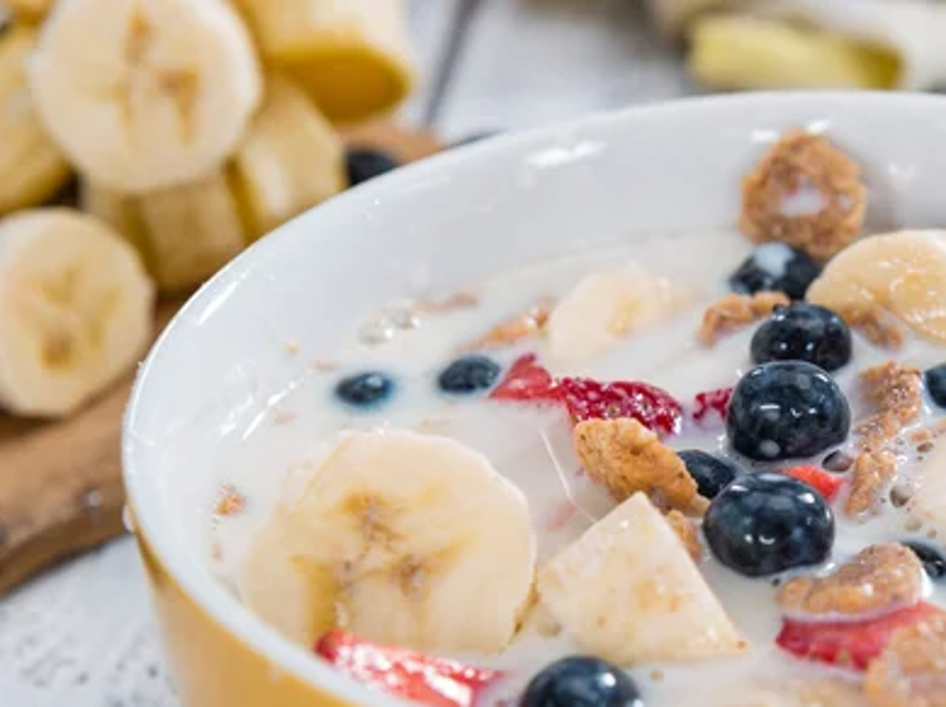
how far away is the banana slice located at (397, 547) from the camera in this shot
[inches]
12.7 in.
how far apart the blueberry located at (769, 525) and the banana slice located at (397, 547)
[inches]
1.7 in.
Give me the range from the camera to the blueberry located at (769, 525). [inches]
12.6 in.
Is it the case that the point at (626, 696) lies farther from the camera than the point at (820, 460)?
Nope.
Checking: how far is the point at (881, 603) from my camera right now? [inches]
12.4 in.
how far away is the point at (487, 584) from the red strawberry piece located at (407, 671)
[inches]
0.7 in.
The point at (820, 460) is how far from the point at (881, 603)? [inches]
1.5 in.
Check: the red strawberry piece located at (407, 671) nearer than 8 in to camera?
Nope.
